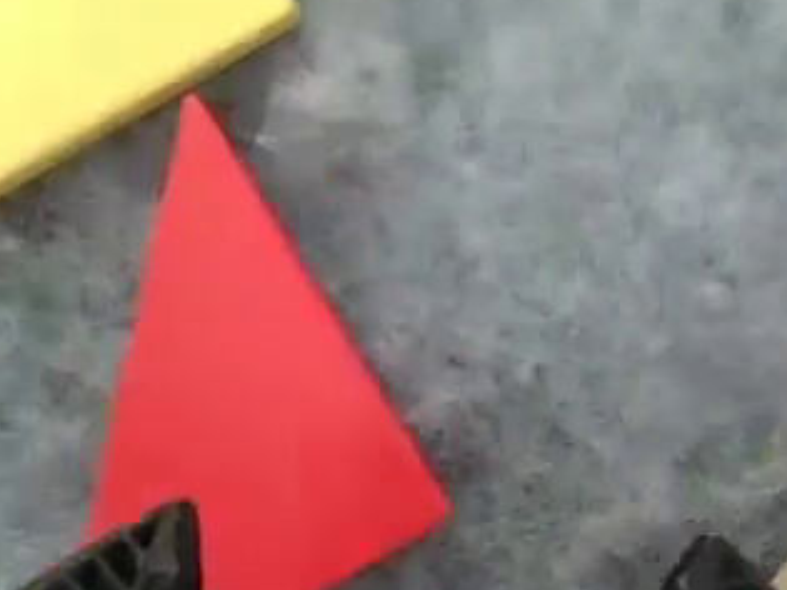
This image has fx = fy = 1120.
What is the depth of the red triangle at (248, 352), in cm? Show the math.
Real size ≈ 4.1 cm
Endpoints: (105, 443), (329, 302)
Size in pixels = √((329 - 105)² + (443 - 302)²) = 265 px
Depth = focal length × real size / size in pixels = 1120 × 4.1 / 265 = 17.3 cm
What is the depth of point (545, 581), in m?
0.165
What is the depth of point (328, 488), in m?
0.169
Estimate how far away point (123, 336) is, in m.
0.178
